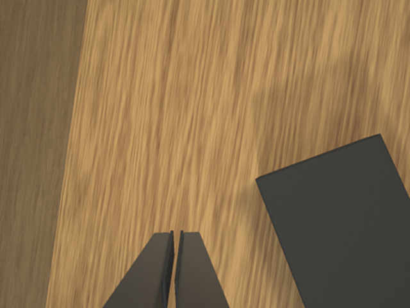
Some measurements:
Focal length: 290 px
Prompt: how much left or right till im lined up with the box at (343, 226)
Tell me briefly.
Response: Approximately 86 mm right.

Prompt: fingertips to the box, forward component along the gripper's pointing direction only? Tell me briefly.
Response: It's 42 mm.

